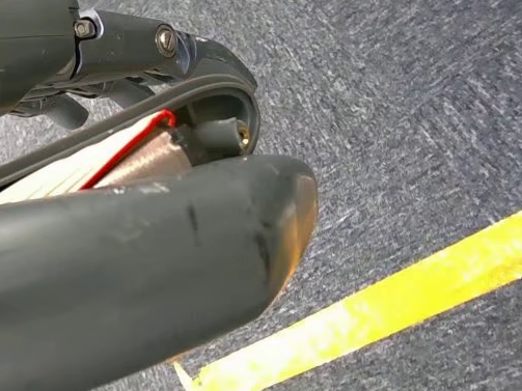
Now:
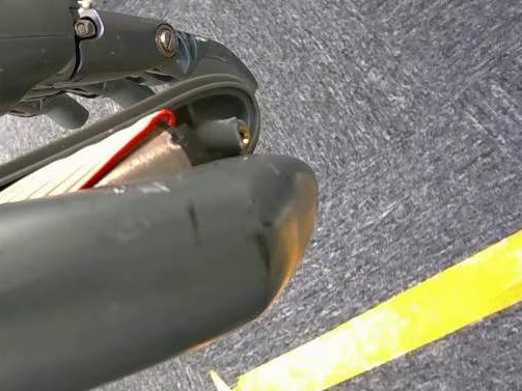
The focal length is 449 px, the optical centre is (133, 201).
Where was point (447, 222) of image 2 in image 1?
[398, 230]
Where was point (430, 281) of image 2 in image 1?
[379, 284]
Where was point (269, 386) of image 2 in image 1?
[228, 378]
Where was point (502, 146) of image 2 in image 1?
[450, 161]
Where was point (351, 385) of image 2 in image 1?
[303, 379]
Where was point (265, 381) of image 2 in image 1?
[225, 373]
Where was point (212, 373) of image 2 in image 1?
[175, 365]
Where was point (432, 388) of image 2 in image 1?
[375, 383]
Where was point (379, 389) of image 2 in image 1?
[328, 383]
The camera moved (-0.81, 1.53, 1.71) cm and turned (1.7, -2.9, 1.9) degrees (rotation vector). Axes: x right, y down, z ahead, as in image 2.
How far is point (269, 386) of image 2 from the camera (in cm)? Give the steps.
Same point in image 1: (228, 378)
Lens distortion: small
With the camera's turn undone = (228, 378) rotated by (-1.7, 2.9, -1.9) degrees = (260, 392)
Shift in x = 260 - 269 = -9 px, too small to triangulate
Depth ≈ 57.7 cm
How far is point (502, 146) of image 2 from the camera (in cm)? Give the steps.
Same point in image 1: (450, 161)
Lens distortion: too large to triangulate
Depth ≈ 47.2 cm
